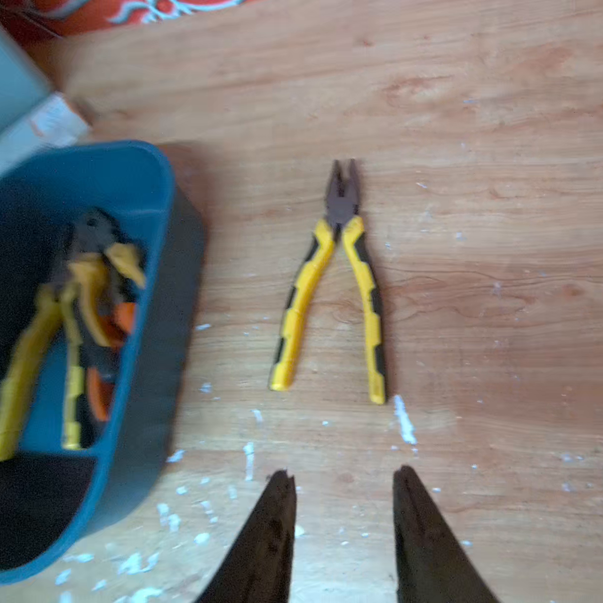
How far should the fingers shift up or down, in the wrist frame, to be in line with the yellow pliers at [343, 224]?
21 mm up
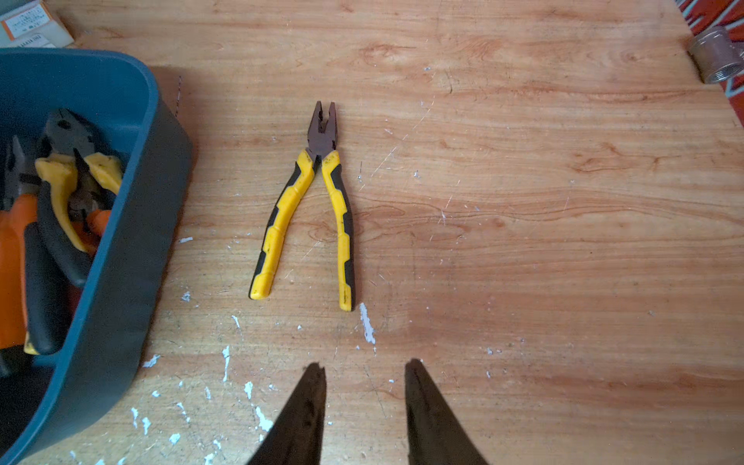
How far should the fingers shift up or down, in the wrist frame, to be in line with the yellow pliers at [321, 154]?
41 mm up
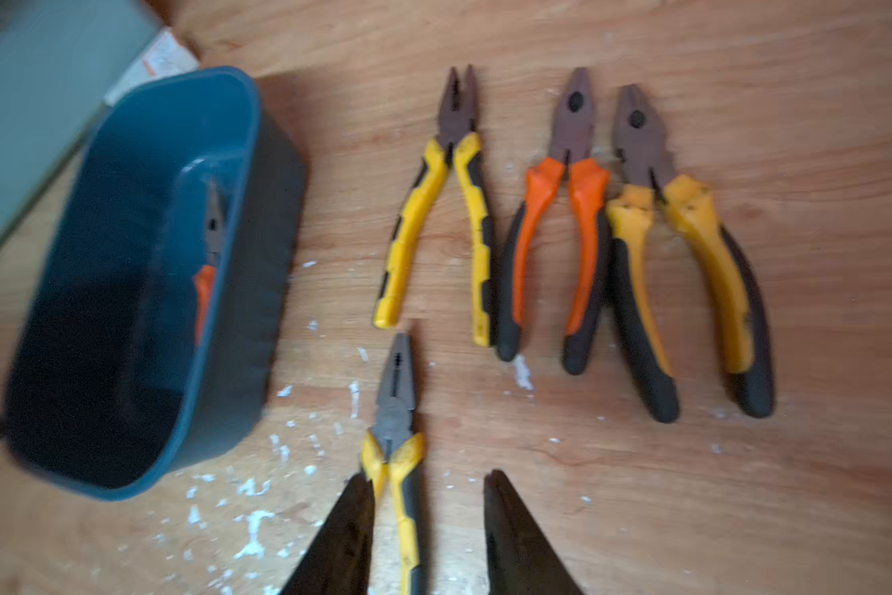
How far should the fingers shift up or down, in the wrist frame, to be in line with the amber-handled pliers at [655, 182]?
59 mm up
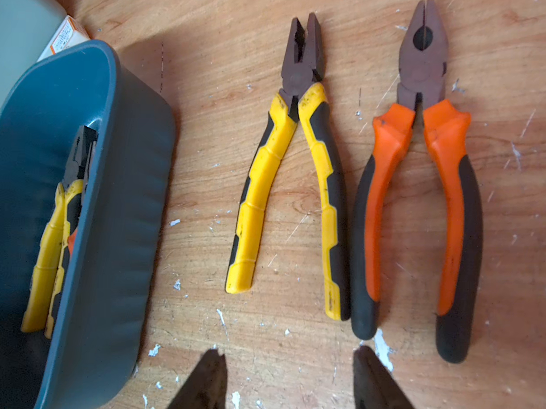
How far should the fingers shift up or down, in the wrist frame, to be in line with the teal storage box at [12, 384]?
140 mm down
